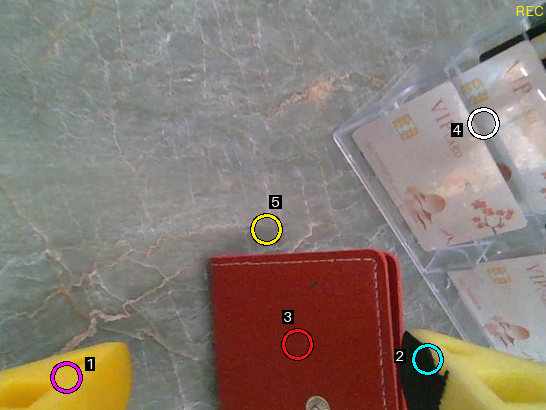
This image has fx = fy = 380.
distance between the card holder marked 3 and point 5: 6.3 cm
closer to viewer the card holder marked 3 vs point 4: The card holder marked 3
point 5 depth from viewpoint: 17.8 cm
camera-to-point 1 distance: 6.9 cm
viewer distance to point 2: 7.9 cm
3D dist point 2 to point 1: 7.3 cm
